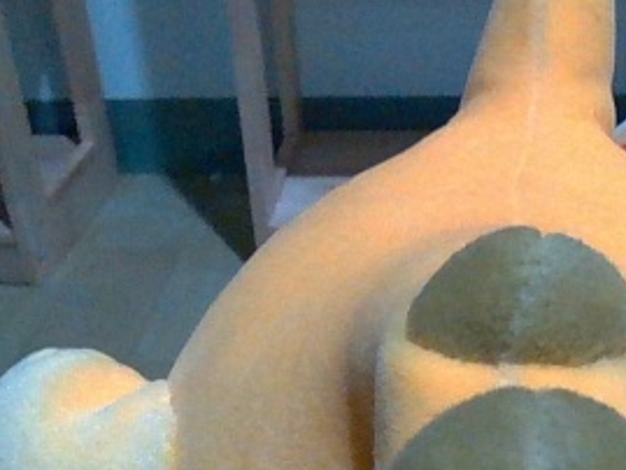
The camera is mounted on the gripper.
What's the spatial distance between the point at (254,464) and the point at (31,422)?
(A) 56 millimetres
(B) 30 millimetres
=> A
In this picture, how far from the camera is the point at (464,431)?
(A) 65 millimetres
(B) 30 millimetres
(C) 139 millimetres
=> A
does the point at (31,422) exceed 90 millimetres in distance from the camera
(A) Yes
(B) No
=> A
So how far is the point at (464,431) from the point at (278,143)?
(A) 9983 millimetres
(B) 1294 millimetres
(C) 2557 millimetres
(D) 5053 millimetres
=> B
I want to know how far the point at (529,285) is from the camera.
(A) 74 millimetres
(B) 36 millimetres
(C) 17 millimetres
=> A
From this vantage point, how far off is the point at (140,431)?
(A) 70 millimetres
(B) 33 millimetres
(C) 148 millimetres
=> C
